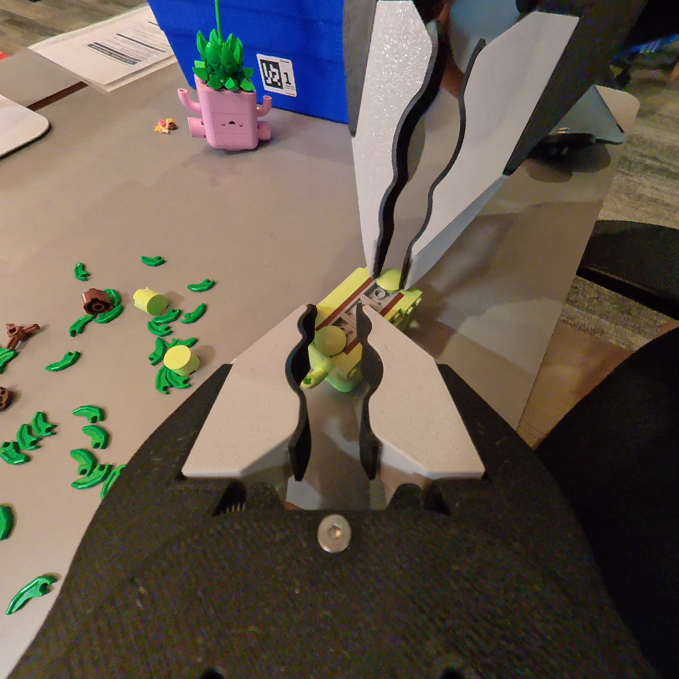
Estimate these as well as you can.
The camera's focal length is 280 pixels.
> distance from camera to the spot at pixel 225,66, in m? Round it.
~0.23 m
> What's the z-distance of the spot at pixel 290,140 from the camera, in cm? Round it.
~30 cm
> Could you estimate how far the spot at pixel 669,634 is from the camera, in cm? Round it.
~9 cm
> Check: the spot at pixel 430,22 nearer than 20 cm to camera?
Yes
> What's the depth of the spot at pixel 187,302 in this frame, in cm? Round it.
~21 cm
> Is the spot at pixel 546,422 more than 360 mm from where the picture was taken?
No
